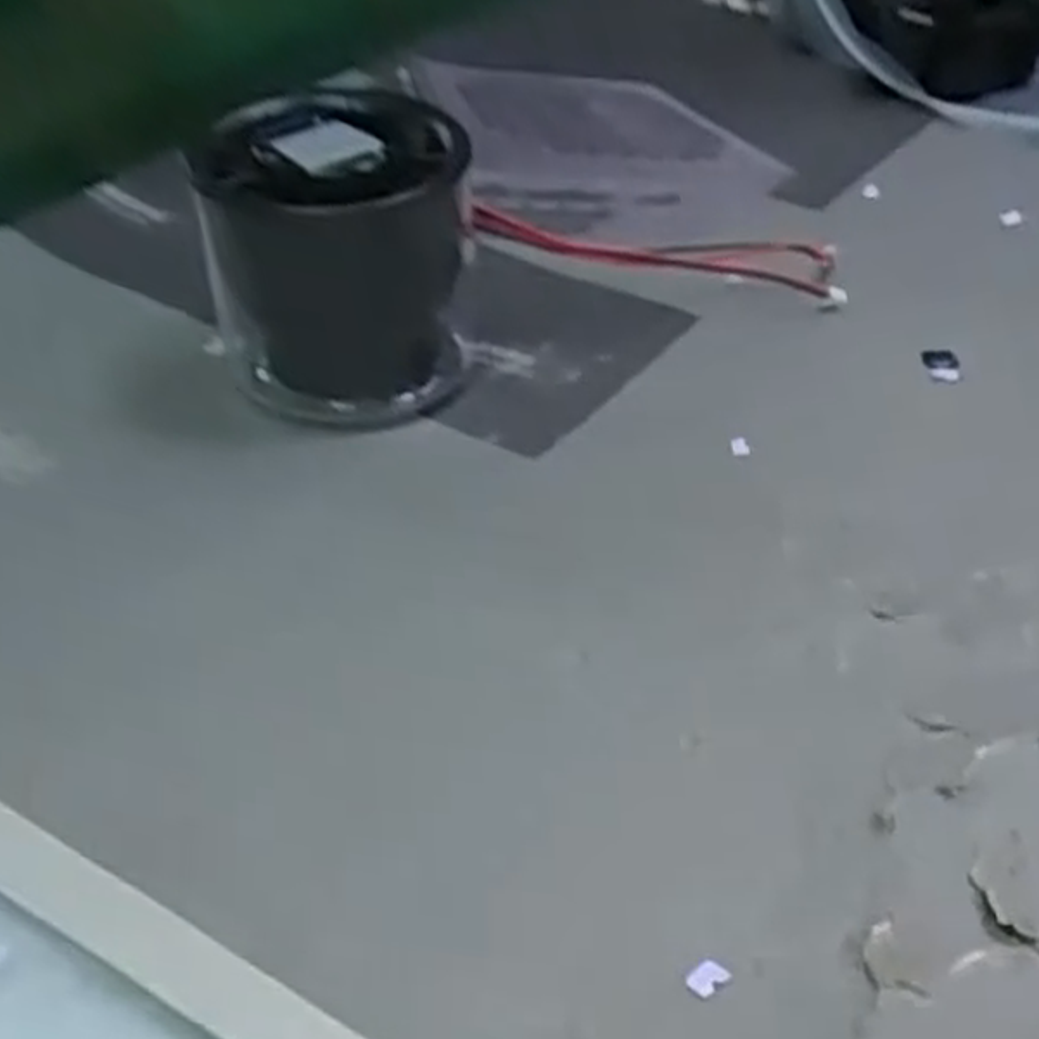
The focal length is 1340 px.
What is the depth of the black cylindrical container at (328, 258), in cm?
29.1
